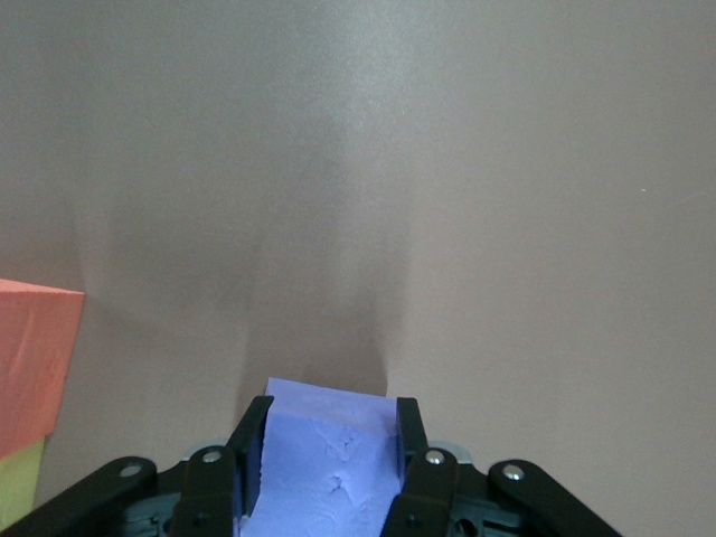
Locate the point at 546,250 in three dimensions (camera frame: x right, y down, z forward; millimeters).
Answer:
(99, -12, 231)

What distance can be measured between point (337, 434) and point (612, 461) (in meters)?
0.17

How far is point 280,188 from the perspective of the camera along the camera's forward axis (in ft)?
0.69

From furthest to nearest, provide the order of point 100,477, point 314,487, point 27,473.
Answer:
point 27,473
point 314,487
point 100,477

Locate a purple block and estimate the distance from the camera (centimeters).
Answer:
[326,463], 13.4 centimeters

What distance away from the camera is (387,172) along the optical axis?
0.722 ft

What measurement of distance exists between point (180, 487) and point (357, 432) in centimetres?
5.2

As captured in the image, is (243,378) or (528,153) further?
(528,153)

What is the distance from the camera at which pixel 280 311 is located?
8.12 inches

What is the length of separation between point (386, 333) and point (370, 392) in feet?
0.10

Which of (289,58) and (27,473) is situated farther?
(289,58)

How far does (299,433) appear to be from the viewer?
5.28 inches

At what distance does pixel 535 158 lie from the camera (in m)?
0.23

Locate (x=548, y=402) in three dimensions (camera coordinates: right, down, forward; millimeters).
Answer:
(97, 67, 224)

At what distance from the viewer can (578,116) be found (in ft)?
0.79

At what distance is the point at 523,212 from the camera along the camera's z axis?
9.07 inches

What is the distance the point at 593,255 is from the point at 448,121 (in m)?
0.11

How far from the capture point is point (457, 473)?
0.361ft
